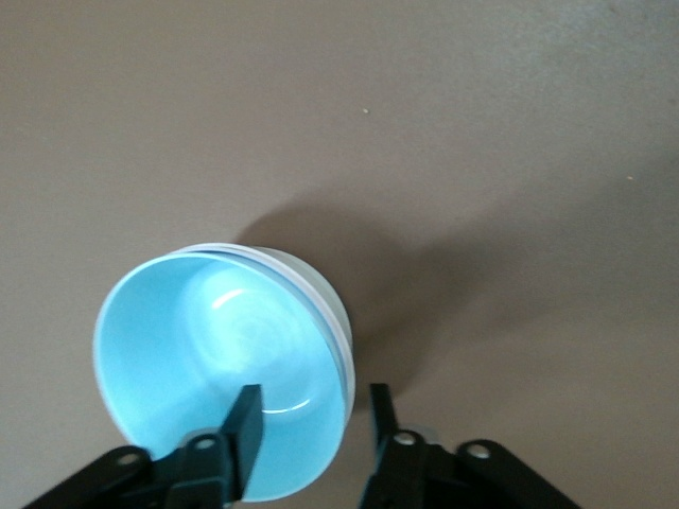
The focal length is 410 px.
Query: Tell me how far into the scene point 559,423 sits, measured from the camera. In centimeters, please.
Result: Depth: 19.9 cm.
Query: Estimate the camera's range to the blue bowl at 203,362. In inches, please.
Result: 8.4 in.
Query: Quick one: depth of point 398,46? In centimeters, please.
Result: Its depth is about 18.6 cm.
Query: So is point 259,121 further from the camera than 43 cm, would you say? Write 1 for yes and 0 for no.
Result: 0
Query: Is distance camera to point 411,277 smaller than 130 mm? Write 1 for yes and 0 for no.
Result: 0
